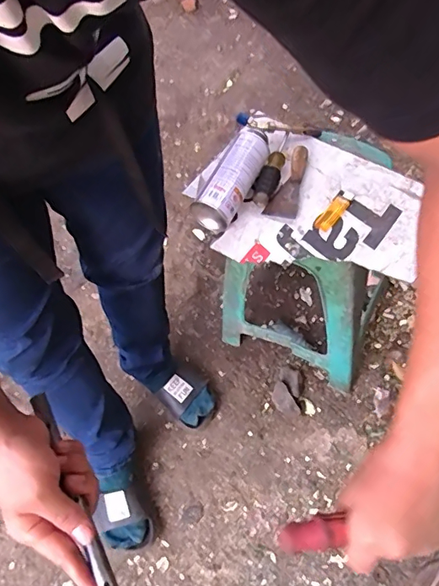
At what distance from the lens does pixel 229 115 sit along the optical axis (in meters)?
1.40

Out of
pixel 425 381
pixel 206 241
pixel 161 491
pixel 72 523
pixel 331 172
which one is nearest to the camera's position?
pixel 425 381

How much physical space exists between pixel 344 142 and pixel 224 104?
712 millimetres

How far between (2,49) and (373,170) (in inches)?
25.23

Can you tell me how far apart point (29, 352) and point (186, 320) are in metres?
0.57

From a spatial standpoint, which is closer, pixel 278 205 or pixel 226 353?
pixel 278 205

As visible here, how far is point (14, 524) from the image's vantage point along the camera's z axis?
37.7 cm

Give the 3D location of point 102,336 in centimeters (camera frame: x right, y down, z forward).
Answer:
(-29.5, 11.1, 120.2)

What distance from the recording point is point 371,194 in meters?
0.74

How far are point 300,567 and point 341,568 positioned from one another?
81mm

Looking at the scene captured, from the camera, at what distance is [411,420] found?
0.34 meters

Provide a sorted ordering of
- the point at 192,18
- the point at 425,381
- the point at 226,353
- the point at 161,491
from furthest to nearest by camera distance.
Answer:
the point at 192,18
the point at 226,353
the point at 161,491
the point at 425,381

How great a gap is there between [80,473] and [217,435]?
669 millimetres

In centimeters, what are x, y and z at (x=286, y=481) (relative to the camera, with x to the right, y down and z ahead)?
(14.2, 40.3, 99.7)

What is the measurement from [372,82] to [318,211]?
1.636 ft

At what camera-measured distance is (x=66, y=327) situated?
0.73 metres

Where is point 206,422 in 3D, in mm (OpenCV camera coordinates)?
(-28, 290, 1059)

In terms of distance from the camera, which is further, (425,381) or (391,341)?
(391,341)

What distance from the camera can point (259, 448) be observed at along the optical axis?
3.385 feet

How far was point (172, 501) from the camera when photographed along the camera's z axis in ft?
3.32

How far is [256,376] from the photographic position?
1.11 meters

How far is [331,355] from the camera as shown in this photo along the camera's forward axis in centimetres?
95.9

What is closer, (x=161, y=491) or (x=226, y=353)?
(x=161, y=491)
